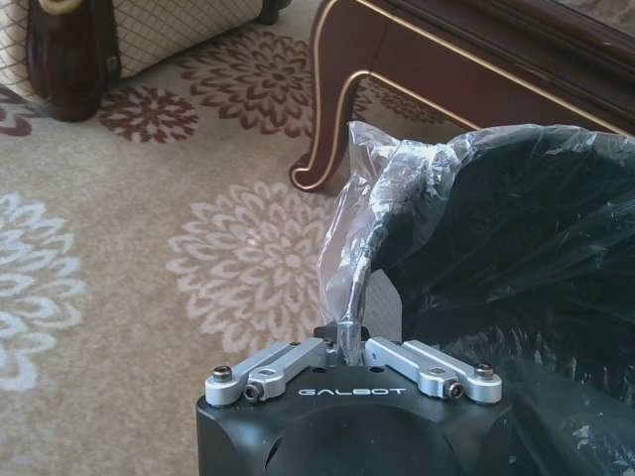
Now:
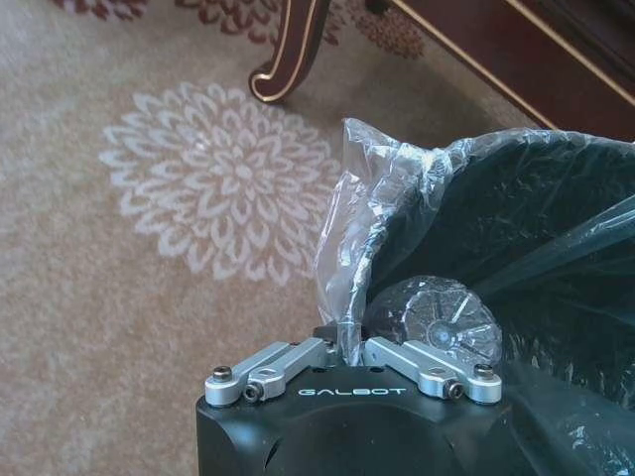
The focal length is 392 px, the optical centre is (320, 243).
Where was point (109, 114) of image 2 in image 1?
[172, 225]
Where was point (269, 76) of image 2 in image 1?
[307, 168]
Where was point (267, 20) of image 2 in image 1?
[300, 114]
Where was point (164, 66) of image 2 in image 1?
[215, 174]
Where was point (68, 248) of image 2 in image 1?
[147, 355]
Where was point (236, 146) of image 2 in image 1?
[283, 237]
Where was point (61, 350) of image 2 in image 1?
[146, 455]
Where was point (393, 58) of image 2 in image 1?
[420, 125]
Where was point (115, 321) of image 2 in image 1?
[190, 422]
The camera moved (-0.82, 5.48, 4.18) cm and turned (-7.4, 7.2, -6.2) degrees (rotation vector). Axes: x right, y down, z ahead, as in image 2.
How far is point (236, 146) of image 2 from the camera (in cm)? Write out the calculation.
Match in image 1: (283, 237)
Lens distortion: small
Without the rotation = (283, 237) rotated by (7.4, -7.2, 6.2) degrees = (235, 179)
Disparity in y = 179 - 146 = 33 px
Pixels from centre = 179 - 243 = -64 px
Depth = (focal length * move down - pixels from centre * move ahead) / disparity = (392 * 5.48 - (-64) * 4.18) / 33 = (2148.16 - (-267.52)) / 33 = 2415.68 / 33 = 73.2 cm
